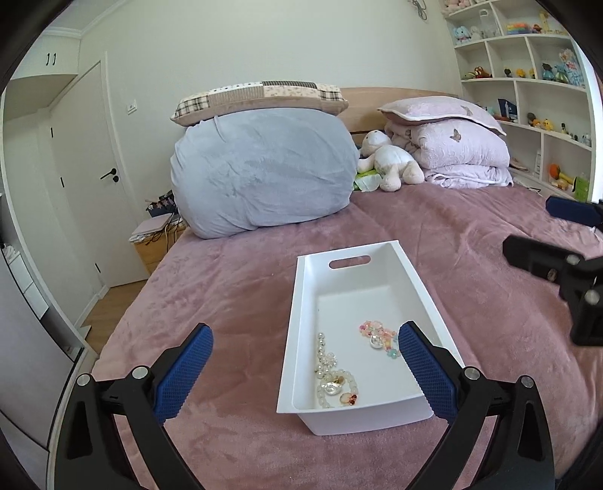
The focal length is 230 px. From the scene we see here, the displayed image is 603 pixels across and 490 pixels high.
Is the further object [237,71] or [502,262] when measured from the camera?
[237,71]

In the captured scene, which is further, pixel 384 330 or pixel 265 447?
pixel 384 330

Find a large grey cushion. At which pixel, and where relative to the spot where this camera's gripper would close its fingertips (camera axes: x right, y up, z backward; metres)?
(263, 169), offset (-0.111, 0.286, -0.471)

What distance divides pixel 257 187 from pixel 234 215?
0.11 meters

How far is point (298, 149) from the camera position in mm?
602

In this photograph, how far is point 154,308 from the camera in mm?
436

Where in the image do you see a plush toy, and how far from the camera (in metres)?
(392,161), 0.862 metres

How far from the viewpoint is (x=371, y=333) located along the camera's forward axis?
350mm

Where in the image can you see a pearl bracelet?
(334, 381)

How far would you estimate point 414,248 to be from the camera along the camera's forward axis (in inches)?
19.71

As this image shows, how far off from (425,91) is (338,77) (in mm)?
604

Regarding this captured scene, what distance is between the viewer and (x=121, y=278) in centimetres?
171.6

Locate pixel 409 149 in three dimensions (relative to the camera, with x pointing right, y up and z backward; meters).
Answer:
(0.527, 0.556, -0.975)

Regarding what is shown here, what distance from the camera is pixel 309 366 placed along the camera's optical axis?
28.0 cm

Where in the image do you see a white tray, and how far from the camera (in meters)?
[415, 280], 0.293 meters

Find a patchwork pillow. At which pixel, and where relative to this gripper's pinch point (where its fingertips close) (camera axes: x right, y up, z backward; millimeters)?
[260, 98], offset (-151, 598, -523)

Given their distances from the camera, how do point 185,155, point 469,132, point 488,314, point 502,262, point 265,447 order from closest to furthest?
1. point 265,447
2. point 488,314
3. point 502,262
4. point 185,155
5. point 469,132

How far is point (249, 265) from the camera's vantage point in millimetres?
575

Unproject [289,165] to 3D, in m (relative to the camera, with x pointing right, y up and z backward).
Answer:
(-0.041, 0.266, -0.610)

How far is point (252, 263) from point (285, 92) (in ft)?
2.00

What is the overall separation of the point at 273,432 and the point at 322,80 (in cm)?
158.1

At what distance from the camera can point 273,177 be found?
616mm

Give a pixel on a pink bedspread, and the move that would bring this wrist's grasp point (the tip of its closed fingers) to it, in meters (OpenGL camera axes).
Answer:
[234,286], offset (-0.157, -0.024, -0.373)
